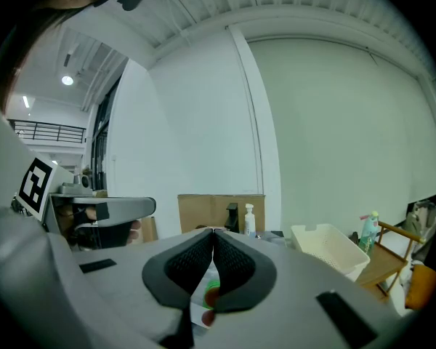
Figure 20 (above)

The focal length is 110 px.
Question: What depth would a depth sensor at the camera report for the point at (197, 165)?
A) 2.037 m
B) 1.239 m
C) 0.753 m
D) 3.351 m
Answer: C)

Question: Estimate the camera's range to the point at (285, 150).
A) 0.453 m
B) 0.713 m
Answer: B)

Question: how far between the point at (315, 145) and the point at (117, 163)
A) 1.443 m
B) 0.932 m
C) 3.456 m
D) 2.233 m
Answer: D)

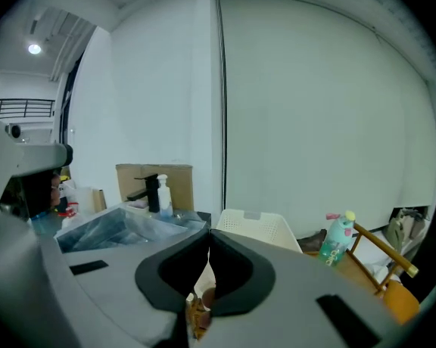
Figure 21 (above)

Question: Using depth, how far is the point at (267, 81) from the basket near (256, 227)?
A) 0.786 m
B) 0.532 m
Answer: A)

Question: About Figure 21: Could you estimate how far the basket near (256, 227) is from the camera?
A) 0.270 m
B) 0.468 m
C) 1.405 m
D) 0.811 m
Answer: B)

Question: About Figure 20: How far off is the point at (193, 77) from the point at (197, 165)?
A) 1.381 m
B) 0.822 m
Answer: B)

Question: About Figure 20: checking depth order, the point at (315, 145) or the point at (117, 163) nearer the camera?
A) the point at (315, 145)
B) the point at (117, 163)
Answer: A)

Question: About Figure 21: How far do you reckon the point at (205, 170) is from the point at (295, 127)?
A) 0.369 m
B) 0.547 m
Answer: B)

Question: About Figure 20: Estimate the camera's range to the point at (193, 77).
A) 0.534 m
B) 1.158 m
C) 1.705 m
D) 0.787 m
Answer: D)

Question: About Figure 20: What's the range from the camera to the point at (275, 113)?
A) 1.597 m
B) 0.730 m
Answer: B)

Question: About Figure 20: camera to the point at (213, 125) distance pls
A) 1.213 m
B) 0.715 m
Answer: B)

